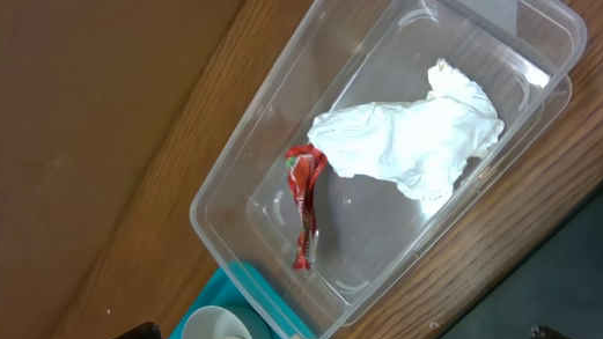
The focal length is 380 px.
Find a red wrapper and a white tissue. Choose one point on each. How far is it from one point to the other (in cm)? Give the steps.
Red wrapper: at (306, 161), depth ≈ 39.8 cm
White tissue: at (406, 144), depth ≈ 33.6 cm
Offset in the image plane ≈ 9.6 cm
Depth offset = 39.8 - 33.6 = 6.2 cm
Distance = sqrt(offset in the image plane^2 + depth offset^2) = sqrt(9.6^2 + 6.2^2) = 11.4 cm
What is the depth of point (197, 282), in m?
0.515
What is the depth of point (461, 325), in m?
0.356
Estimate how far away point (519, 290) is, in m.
0.333
